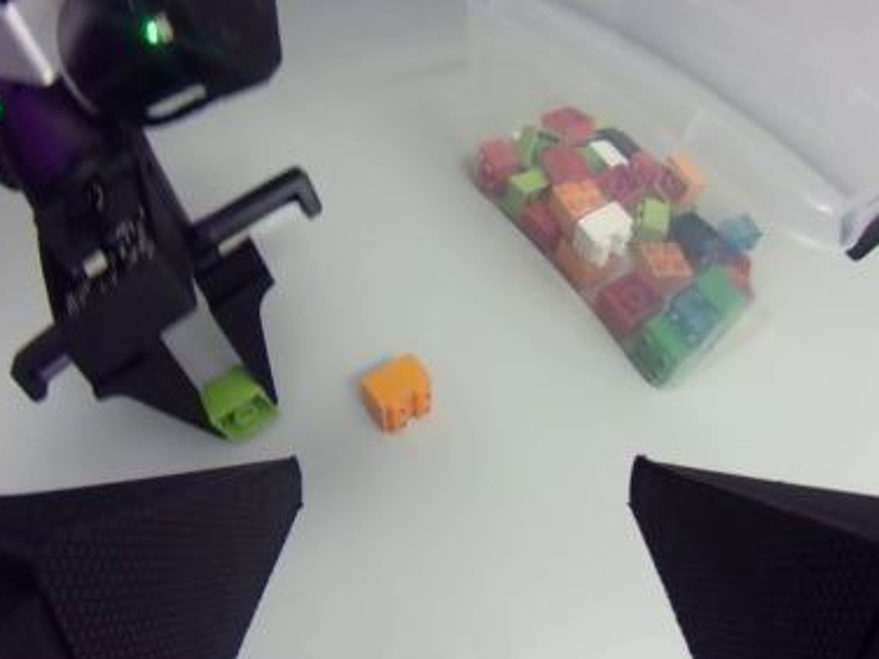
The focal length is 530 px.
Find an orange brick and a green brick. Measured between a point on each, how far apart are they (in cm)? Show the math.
Orange brick: at (396, 386), depth ≈ 26.9 cm
Green brick: at (651, 230), depth ≈ 25.5 cm
Offset in the image plane ≈ 15.2 cm
Depth offset = 26.9 − 25.5 = 1.4 cm
Distance = √(offset in the image plane² + depth offset²) = √(15.2² + 1.4²) = 15.3 cm
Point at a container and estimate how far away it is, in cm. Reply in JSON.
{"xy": [646, 103], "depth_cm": 19.9}
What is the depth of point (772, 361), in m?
0.338
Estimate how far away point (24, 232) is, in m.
0.360
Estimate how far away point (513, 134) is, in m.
0.330
